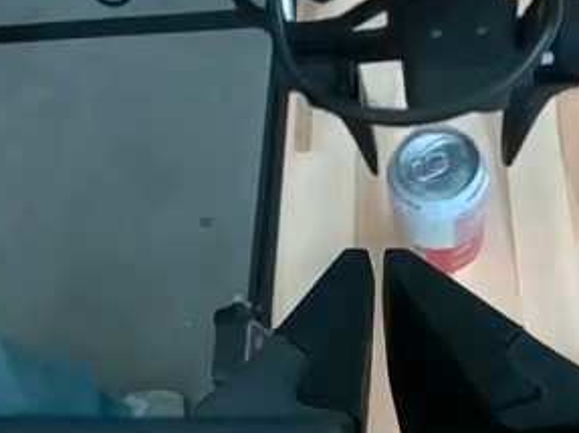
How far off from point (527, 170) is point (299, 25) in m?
0.260

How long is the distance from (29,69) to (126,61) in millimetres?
300

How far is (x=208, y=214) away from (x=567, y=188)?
1113 mm

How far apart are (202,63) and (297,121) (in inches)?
48.24

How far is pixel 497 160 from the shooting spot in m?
0.531

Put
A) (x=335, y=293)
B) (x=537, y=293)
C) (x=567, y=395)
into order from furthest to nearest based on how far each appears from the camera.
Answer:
(x=537, y=293)
(x=335, y=293)
(x=567, y=395)

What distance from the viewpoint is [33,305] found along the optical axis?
5.053 ft

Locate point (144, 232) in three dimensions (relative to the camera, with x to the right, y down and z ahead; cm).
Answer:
(-33.5, 3.5, 156.1)

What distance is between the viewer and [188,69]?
1.746m

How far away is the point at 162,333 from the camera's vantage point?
1444 mm

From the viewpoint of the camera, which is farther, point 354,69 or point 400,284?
point 354,69

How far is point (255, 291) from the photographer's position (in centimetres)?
52.8

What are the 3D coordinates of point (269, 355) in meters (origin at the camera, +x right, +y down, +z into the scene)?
(-0.002, 0.014, 0.070)

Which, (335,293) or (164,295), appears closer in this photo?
(335,293)

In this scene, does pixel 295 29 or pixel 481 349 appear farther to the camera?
pixel 295 29

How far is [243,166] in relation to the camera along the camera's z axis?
1.578 m

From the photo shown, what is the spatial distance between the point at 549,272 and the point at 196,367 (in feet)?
3.359

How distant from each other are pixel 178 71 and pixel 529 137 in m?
1.357

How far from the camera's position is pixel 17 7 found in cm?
201.4

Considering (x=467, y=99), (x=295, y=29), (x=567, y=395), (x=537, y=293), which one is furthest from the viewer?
(x=537, y=293)

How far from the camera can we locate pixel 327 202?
1.799 ft

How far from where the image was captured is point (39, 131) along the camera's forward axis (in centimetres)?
177.1

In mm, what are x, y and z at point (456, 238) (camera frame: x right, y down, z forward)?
(113, 14, 438)
